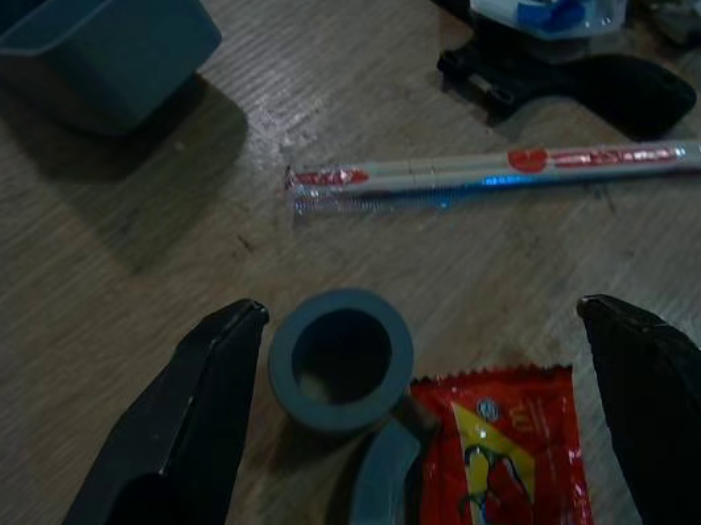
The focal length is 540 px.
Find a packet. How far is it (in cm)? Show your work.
Position in the image: (504, 495)
Opposite edges: (423, 473), (581, 464)
Apparent size = sqrt((581 - 423)**2 + (473 - 464)**2) = 158 px
Real size ~ 3.4 cm
Depth = focal length * real size / apparent size = 540 * 3.4 / 158 = 11.6 cm
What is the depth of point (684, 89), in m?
0.165
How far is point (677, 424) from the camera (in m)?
0.073
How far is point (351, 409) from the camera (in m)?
0.107
